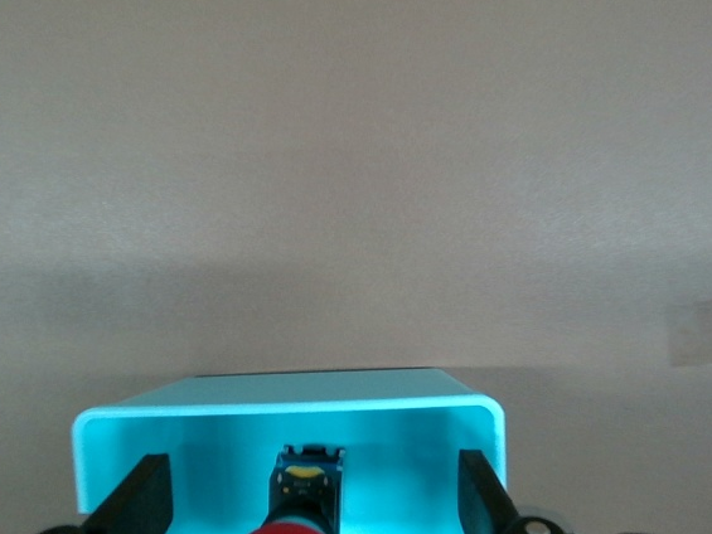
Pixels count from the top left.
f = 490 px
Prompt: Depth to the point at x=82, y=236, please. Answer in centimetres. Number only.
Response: 23.1

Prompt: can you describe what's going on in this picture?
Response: a bright light-blue bin sits on a plain greyish-beige surface, with its open side facing the camera. dark gripper parts and a bit of something red poke in along the bottom edge. the rest of the surface is mostly bare, with some soft shine and shadows.

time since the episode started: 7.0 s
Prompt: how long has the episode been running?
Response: 7.0 s

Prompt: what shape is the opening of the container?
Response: a rectangle with rounded corners

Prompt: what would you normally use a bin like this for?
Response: holding or storing things

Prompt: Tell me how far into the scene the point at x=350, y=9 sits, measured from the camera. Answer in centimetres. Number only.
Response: 22.5

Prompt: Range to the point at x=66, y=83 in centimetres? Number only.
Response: 22.9

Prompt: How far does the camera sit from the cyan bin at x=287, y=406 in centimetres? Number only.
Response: 16.4

